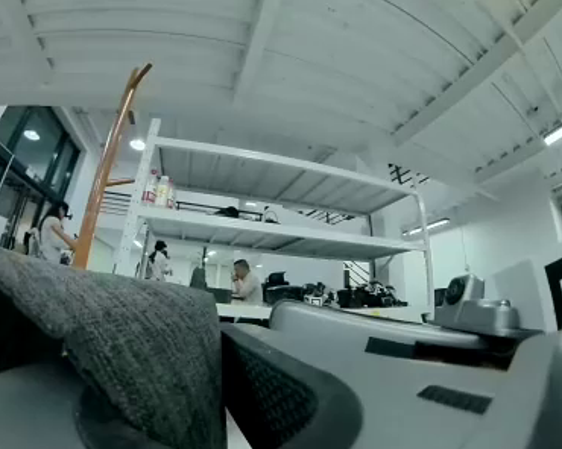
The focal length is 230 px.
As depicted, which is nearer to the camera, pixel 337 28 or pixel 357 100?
pixel 337 28

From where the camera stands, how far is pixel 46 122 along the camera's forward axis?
326.7 cm

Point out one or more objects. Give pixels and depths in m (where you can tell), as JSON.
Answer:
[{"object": "coat rack", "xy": [101, 182], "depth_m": 0.409}, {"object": "bag", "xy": [126, 345]}]

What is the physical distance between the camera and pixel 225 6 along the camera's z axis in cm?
118.7

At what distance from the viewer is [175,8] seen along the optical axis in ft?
3.628

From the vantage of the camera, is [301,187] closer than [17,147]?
Yes

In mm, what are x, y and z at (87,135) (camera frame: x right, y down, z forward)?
(-5462, -2655, 4776)

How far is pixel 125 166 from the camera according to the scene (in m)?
6.142

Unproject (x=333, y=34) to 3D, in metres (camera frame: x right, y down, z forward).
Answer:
(0.492, -1.424, 1.495)

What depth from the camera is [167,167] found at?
1357 millimetres

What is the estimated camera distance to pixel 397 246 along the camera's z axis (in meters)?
1.554

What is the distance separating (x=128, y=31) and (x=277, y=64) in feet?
4.122

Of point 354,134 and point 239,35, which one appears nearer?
point 239,35

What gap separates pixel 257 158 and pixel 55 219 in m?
2.291

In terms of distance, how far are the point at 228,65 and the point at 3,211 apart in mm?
5234

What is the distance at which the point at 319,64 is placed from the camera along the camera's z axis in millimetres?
1768

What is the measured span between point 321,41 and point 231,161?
1.248 m

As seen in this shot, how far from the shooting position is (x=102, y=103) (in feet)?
5.039
